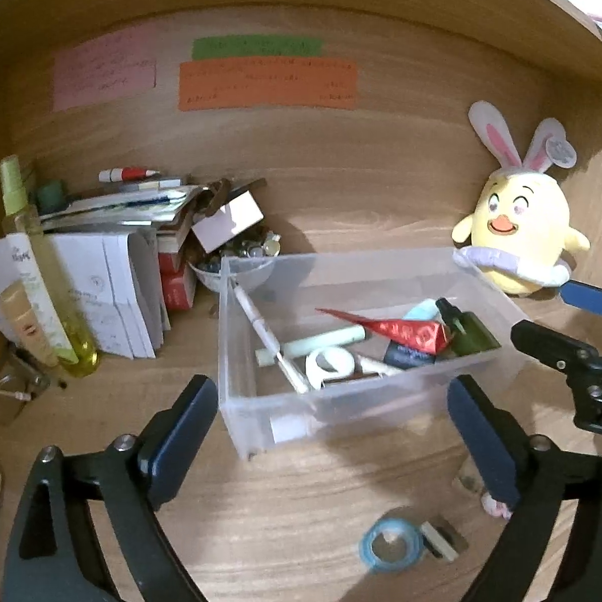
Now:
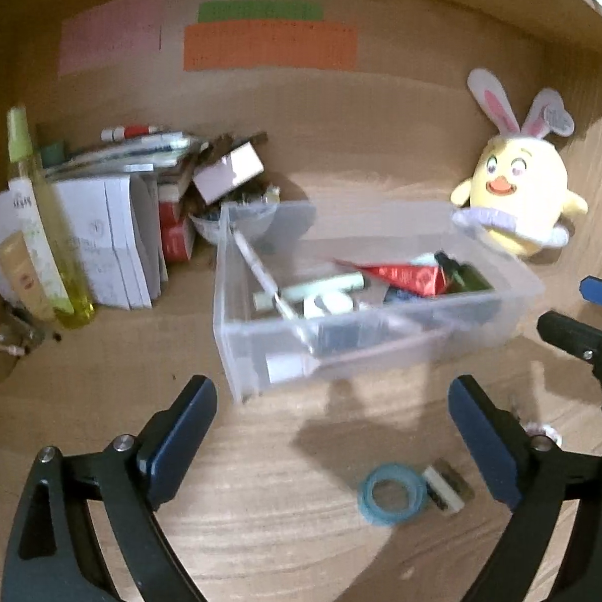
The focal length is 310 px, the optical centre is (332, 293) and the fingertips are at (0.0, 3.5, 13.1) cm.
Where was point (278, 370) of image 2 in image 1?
[282, 429]
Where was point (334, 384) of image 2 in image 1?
[336, 442]
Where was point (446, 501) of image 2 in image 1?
[441, 552]
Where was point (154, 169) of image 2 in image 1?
[152, 223]
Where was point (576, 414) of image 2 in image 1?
[569, 441]
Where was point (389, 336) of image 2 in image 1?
[389, 396]
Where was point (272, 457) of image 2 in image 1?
[278, 511]
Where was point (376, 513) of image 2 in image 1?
[376, 562]
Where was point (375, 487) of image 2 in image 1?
[375, 539]
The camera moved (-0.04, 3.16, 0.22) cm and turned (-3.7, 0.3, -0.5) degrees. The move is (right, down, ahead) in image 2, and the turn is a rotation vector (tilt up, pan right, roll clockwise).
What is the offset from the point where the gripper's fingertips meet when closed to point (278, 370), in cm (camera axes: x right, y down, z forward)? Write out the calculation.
Same point in image 1: (282, 429)
Lens distortion: too large to triangulate
Depth: about 19.6 cm
Right of the camera: about -3.6 cm
Down from the camera: about 5.0 cm
Offset = (right, down, depth) - fingertips = (-3.6, 5.0, 19.6) - (0.0, 3.5, 13.1) = (-3.6, 1.5, 6.5) cm
Would the fingertips close on that exact spot? no
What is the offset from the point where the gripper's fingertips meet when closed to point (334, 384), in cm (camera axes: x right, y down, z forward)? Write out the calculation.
Same point in image 1: (336, 442)
Lens distortion: too large to triangulate
Depth: about 22.6 cm
Right of the camera: about 0.1 cm
Down from the camera: about 6.8 cm
Offset = (right, down, depth) - fingertips = (0.1, 6.8, 22.6) - (0.0, 3.5, 13.1) = (0.1, 3.3, 9.5) cm
Would the fingertips close on that exact spot? no
